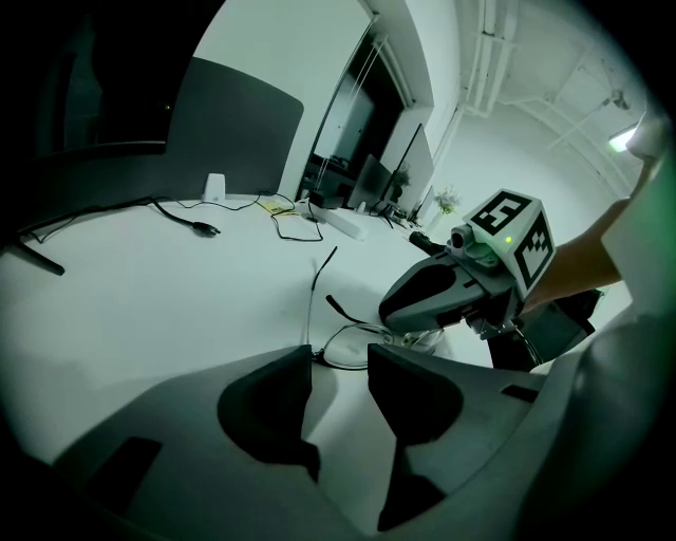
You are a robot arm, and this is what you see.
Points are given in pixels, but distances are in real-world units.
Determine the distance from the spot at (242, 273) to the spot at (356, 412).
17.5 cm

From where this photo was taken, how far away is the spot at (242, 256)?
18.6 cm

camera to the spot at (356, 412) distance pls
9.8 cm

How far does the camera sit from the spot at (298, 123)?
29.0 cm

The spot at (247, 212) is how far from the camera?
28.8 cm

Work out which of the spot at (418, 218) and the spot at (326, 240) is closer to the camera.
the spot at (326, 240)

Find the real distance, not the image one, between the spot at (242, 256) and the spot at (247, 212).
15.4 cm

